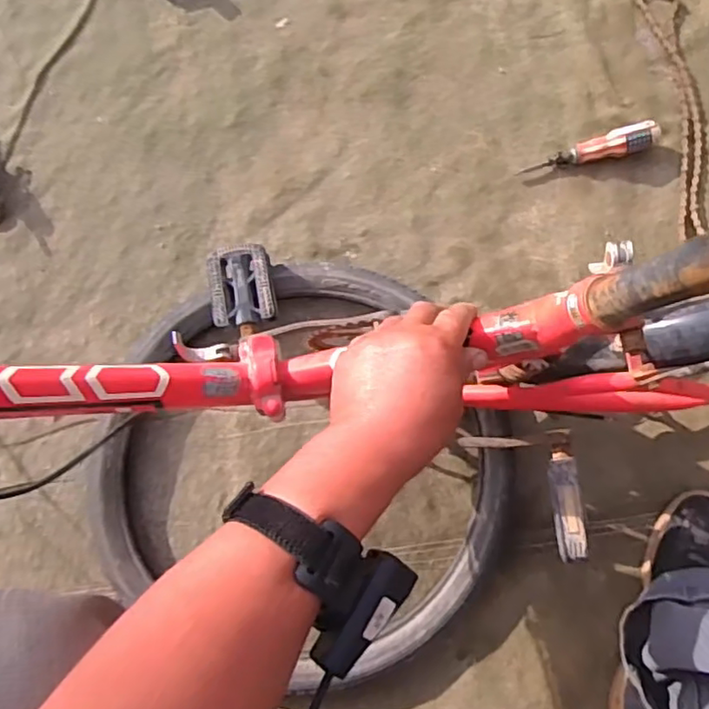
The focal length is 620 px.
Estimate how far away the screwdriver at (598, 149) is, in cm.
80.7
